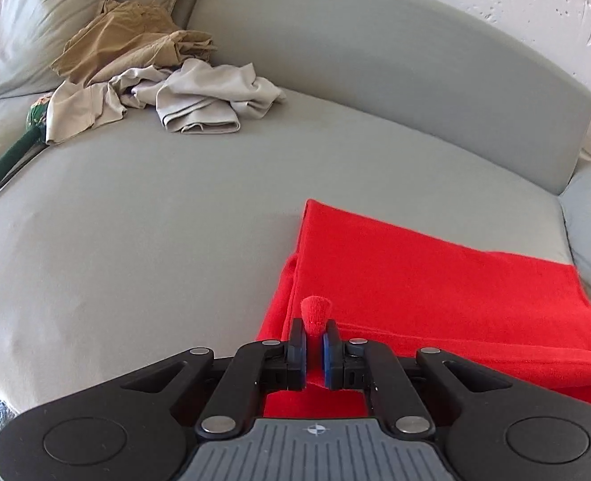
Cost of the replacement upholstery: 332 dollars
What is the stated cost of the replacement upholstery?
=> The replacement upholstery costs 332 dollars.
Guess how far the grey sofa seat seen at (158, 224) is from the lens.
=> The grey sofa seat seen at (158, 224) is at a depth of 0.285 m.
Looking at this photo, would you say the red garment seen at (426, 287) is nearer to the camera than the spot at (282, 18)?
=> yes
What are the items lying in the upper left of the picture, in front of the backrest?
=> Crumpled beige and brown cloths
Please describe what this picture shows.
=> A black two-fingered gripper holds a fold of bright red fabric on a grey sofa-like surface, with crumpled beige and brown cloths lying farther back.
